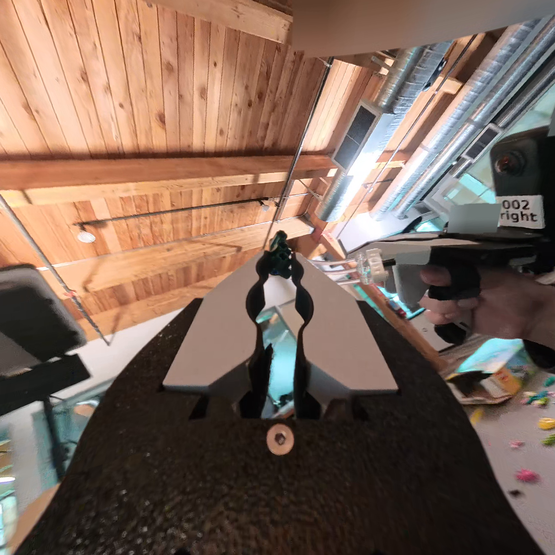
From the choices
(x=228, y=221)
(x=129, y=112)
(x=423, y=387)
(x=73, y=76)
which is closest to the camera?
(x=423, y=387)

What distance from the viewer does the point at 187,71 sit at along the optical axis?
1.94 m

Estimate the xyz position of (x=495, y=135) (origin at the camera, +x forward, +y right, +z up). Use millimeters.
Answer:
(4715, 4405, 2877)

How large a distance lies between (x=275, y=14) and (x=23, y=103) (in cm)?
188.9

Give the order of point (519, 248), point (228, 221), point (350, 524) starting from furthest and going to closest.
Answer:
1. point (228, 221)
2. point (519, 248)
3. point (350, 524)

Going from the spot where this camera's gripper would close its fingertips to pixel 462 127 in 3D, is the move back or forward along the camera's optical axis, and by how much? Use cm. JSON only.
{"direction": "forward", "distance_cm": 413.4}

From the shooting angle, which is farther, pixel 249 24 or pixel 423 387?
pixel 249 24

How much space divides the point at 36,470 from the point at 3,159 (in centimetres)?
321.5

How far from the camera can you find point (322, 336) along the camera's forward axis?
0.259ft

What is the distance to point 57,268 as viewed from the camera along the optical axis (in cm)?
263.4

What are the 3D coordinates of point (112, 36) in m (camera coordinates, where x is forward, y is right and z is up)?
(1.588, -1.123, 1.645)

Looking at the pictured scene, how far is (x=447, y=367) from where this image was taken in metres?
3.35

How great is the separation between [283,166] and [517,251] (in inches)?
125.05

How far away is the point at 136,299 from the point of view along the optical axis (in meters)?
3.89

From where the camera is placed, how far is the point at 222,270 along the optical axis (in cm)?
462.7

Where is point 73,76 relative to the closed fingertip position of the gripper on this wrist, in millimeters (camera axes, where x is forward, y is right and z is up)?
(1477, -1429, 1393)

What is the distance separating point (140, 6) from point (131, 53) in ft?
0.89

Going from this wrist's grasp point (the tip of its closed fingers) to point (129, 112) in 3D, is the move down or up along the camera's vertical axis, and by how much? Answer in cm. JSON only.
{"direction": "up", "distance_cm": 137.2}

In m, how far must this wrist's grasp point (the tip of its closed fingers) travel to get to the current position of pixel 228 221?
3.66

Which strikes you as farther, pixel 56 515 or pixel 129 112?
pixel 129 112

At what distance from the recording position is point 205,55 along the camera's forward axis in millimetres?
1927

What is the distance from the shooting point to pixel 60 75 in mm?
1597

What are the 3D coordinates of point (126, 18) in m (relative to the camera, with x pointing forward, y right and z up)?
(1.565, -1.015, 1.737)

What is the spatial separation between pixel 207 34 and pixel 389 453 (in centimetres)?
271.2

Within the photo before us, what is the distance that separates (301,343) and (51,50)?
8.266 feet

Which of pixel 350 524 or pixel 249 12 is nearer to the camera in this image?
pixel 350 524

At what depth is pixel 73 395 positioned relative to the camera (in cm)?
306.0
